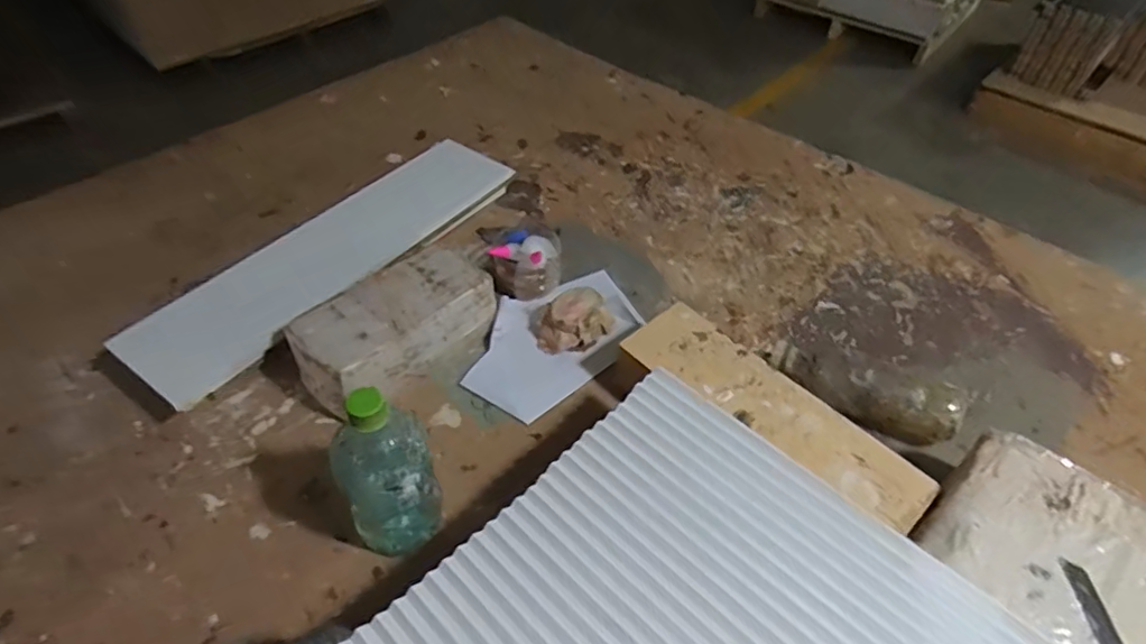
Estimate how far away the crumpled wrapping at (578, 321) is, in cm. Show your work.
Endpoints: (537, 346), (605, 304)
Real size: about 10.3 cm
Size in pixels = sqrt((605 - 537)^2 + (346 - 304)^2) = 80 px
Focal length: about 630 px
Depth = focal length * real size / size in pixels = 630 * 10.3 / 80 = 81.1 cm
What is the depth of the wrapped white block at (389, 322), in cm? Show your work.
Endpoints: (301, 382), (487, 273)
Real size: about 26.2 cm
Size in pixels = sqrt((487 - 301)^2 + (382 - 273)^2) = 216 px
Depth = focal length * real size / size in pixels = 630 * 26.2 / 216 = 76.4 cm
